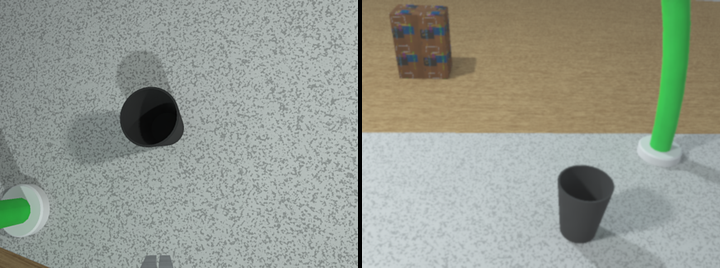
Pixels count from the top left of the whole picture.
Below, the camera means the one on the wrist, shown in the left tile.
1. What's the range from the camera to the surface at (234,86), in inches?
18.1 in
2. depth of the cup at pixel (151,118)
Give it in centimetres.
46.7 cm
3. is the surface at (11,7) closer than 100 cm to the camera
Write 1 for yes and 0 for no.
1
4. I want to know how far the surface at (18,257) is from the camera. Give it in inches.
45.4 in
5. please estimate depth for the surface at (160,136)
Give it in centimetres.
47.0 cm
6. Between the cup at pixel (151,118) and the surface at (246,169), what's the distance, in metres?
0.172 m
